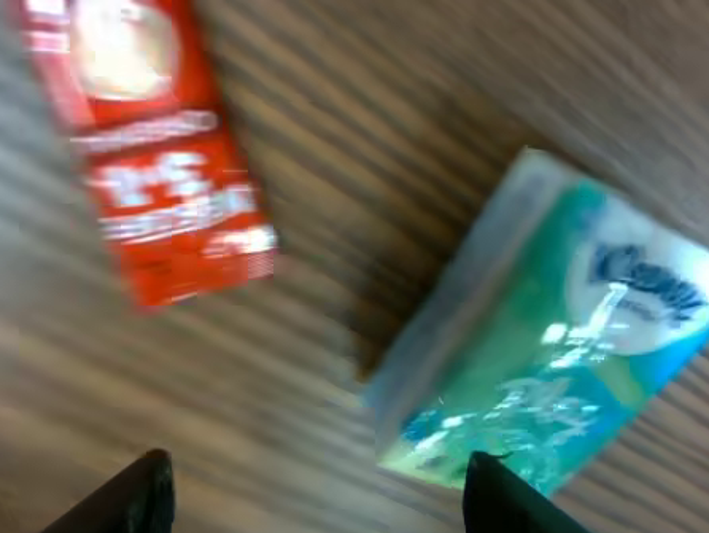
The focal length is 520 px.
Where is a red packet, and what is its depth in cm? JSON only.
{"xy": [118, 50], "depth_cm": 8.8}
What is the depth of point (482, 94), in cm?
10.5
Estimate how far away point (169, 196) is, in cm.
10.4
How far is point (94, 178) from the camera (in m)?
0.101
